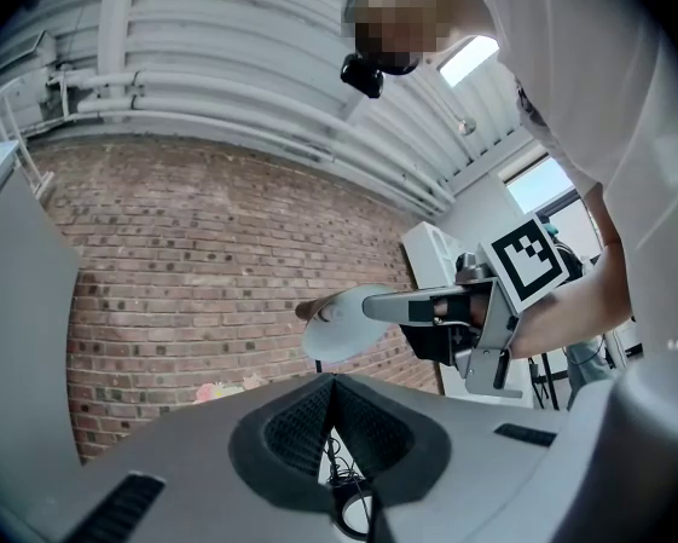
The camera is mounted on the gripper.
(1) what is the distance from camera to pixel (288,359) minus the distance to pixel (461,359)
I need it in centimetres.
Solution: 62.8
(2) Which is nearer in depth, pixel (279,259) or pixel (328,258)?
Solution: pixel (279,259)
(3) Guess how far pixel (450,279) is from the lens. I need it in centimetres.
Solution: 136.2
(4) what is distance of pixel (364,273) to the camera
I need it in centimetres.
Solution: 130.2
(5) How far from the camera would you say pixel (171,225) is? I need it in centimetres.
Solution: 69.9
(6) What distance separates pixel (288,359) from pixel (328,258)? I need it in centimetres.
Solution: 65.8
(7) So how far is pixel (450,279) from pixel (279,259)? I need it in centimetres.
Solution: 129.3
